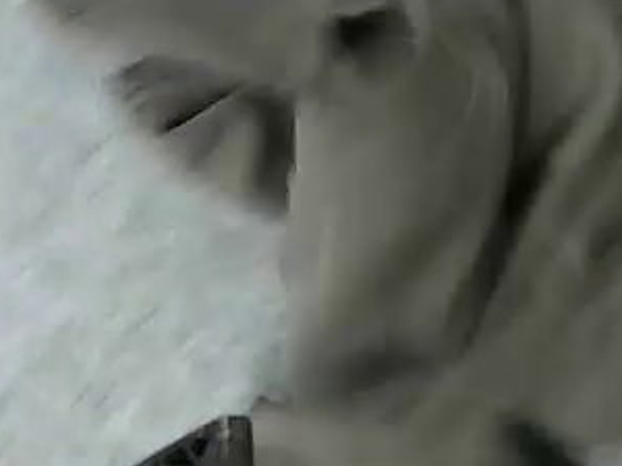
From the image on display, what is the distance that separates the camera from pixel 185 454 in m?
0.120

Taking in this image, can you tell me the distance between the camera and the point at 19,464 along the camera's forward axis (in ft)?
0.930

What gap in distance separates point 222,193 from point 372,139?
0.170 ft

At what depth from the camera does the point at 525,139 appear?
279 mm

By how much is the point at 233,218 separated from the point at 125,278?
0.124 ft

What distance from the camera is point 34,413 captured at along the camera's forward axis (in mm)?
285

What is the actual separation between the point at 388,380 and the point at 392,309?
0.022 m

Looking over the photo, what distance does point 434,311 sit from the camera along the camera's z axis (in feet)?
0.882

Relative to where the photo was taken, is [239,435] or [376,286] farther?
[376,286]

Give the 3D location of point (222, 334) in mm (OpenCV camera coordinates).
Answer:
(-27, 31, 285)

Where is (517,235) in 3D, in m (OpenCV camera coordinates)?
(0.060, 0.001, 0.276)

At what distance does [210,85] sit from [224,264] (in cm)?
5.5

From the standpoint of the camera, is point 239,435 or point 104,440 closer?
point 239,435

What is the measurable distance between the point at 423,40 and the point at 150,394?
132mm

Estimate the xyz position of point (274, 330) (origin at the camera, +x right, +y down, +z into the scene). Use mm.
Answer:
(-11, 30, 285)

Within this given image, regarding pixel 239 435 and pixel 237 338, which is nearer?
pixel 239 435

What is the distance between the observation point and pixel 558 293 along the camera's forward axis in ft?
0.891

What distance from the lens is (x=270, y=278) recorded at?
0.938ft

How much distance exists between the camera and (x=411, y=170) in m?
0.265

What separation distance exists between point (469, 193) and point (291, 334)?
2.64 inches

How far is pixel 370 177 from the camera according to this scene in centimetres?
26.6
